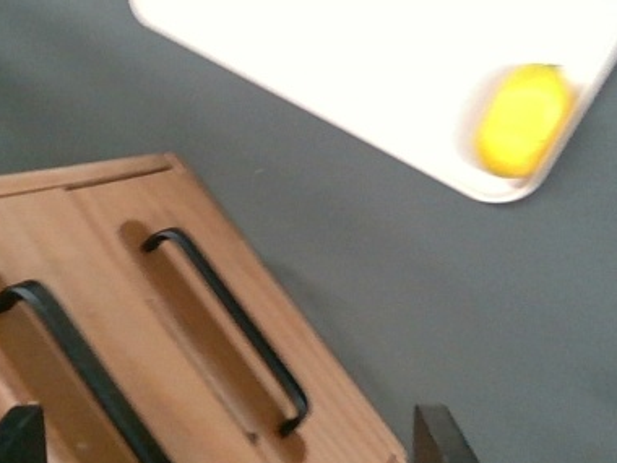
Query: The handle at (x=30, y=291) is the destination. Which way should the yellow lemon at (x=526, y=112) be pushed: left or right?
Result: left
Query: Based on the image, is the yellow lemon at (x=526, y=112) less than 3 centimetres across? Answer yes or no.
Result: No.
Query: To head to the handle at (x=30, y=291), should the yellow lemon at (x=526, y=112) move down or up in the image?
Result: down
